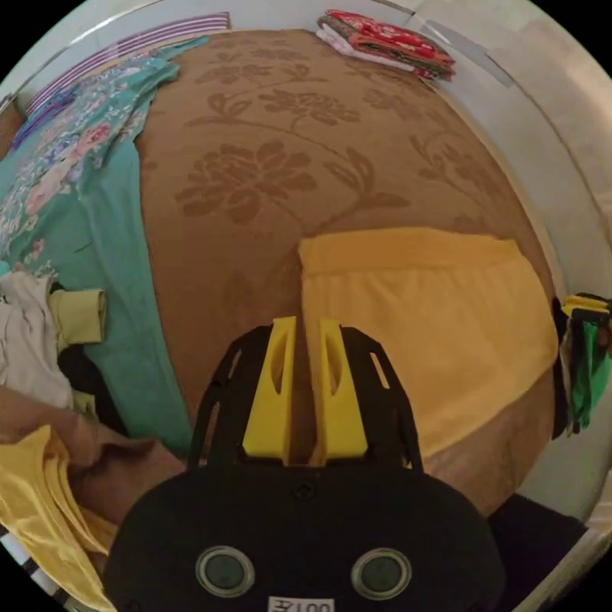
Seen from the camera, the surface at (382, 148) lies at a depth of 13.8 inches.
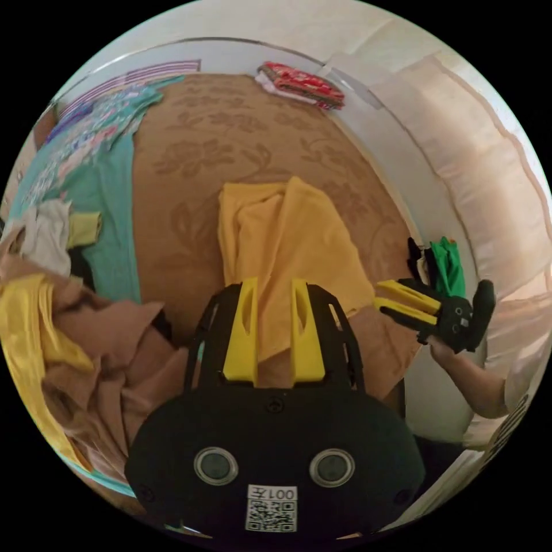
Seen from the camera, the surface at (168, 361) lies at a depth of 5.2 inches.
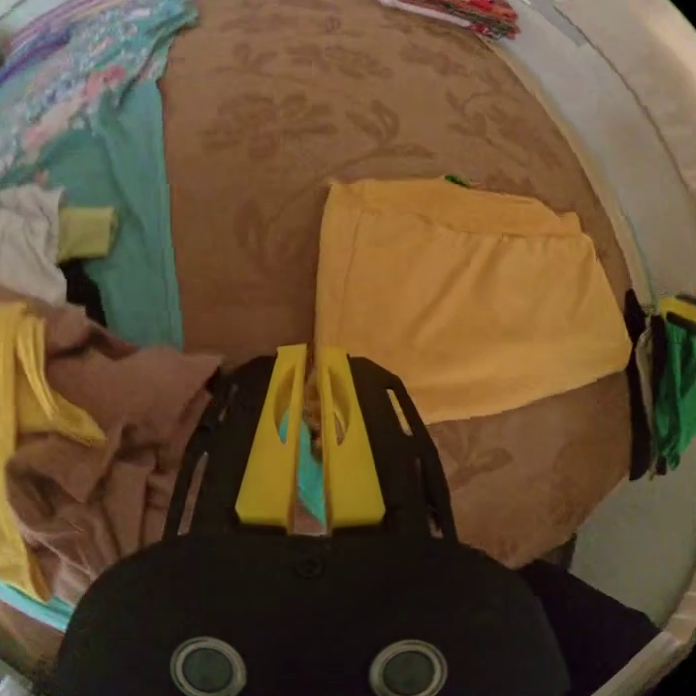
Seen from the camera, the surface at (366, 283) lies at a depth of 12.5 inches.
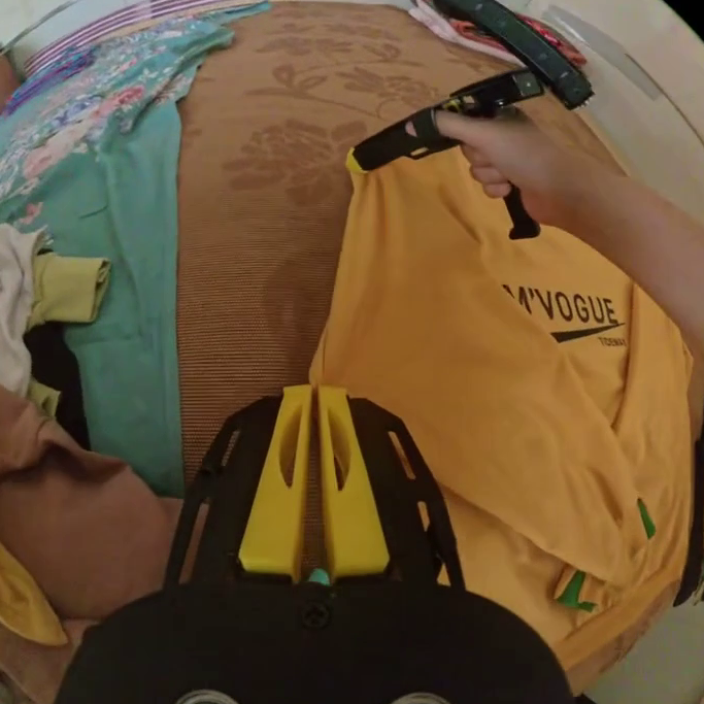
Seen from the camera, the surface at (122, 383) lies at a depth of 7.6 inches.
